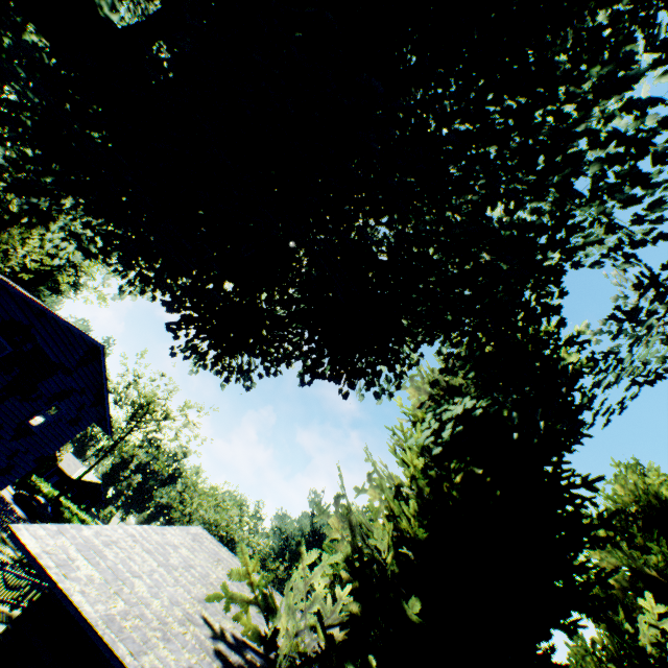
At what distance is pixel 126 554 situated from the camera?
22.9 feet

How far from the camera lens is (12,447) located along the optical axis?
56.3ft

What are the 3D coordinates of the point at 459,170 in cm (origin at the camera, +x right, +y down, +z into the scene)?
(292, -379, 774)

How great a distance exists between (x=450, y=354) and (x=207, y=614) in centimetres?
734

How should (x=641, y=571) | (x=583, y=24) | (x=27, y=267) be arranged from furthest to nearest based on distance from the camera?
(x=27, y=267)
(x=641, y=571)
(x=583, y=24)

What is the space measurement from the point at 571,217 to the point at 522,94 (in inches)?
118

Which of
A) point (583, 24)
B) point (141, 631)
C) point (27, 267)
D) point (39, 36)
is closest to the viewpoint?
point (141, 631)

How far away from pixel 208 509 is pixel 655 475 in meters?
74.4

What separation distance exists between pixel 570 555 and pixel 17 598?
24102 millimetres

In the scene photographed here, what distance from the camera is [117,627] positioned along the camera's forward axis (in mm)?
5000

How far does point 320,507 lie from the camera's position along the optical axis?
31.7 feet

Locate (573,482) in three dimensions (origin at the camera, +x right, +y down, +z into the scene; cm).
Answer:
(665, 413, 927)

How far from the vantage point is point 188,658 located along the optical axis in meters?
5.33

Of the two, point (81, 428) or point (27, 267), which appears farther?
point (27, 267)

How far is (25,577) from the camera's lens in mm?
16250

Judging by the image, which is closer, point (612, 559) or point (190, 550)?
point (190, 550)

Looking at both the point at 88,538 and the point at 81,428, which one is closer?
the point at 88,538

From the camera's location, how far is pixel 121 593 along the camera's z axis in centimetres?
577

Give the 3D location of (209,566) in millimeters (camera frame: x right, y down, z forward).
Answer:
(-3352, 6242, 8977)

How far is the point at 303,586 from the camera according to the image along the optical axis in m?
6.41

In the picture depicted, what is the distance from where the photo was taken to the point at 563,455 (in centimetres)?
1150

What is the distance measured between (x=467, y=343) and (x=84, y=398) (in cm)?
2121

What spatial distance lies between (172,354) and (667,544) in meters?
26.6
